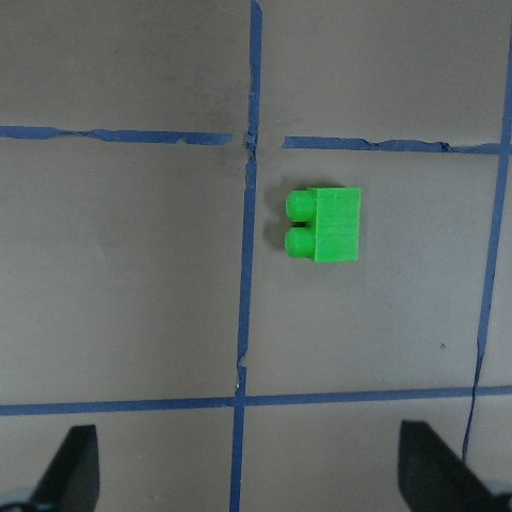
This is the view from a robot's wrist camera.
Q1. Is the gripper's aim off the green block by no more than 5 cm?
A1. No

